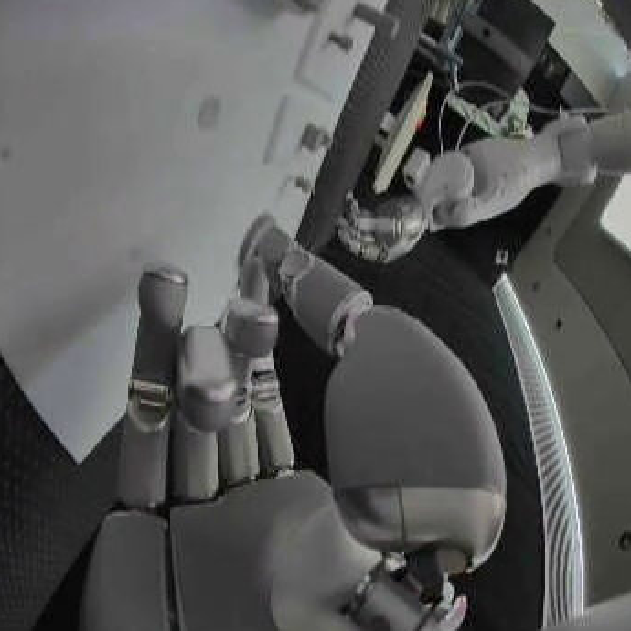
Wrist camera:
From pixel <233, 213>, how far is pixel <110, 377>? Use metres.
About 0.147 m.
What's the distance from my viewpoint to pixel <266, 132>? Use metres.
About 0.181 m.
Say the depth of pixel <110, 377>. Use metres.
About 0.137 m.
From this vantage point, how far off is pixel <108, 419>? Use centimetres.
About 14.9 cm.
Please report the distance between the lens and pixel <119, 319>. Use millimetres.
About 127 mm.
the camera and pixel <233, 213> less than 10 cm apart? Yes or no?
No.
